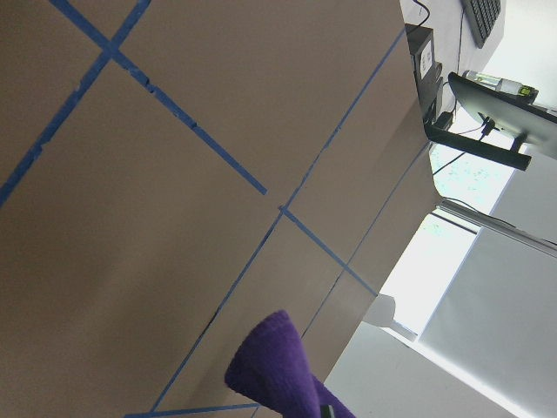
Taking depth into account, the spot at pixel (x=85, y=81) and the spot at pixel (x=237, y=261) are 37.0 centimeters apart.
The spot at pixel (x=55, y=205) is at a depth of 38.2 centimeters.
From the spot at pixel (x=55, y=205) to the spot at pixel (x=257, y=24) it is 29.7 centimeters.
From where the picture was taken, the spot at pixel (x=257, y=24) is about 47.4 centimeters away.
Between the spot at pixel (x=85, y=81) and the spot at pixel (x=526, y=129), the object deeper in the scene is the spot at pixel (x=526, y=129).
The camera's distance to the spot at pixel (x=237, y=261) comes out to 65.3 centimeters.
